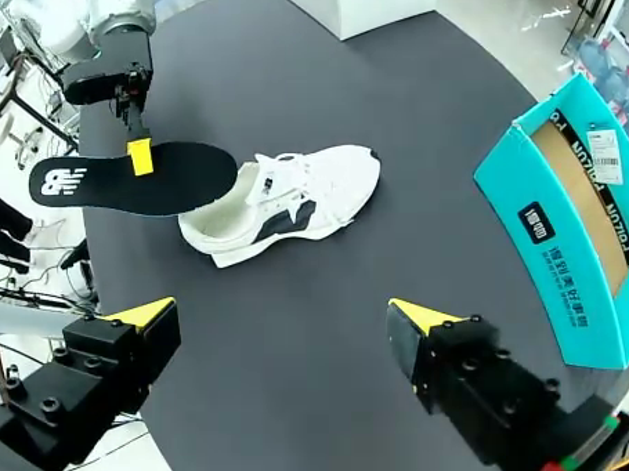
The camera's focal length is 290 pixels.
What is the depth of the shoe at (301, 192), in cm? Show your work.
Physical span ≈ 28.4 cm
Edges: (179, 229), (381, 169)
Span in the image = √((381 − 179)² + (229 − 169)²) = 211 px
Distance from the camera = focal length × physical span ÷ span in the image = 290 × 28.4 ÷ 211 = 39.0 cm
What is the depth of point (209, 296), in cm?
41.5
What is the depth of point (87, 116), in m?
0.648
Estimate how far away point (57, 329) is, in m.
0.651
